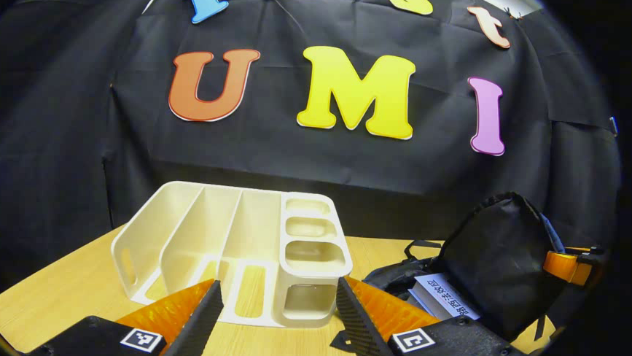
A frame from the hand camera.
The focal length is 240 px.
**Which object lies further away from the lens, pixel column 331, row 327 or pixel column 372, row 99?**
Pixel column 372, row 99.

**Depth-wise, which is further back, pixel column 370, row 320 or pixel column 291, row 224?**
Pixel column 291, row 224.

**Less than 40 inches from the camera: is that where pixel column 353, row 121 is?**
Yep.

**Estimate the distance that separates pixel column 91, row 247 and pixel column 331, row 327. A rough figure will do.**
21 inches.

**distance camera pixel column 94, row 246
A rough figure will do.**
12 inches.

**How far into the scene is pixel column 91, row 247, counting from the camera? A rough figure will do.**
12 inches.

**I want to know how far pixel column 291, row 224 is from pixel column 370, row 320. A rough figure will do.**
12 inches.

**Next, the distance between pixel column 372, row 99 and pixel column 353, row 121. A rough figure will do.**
4 inches.

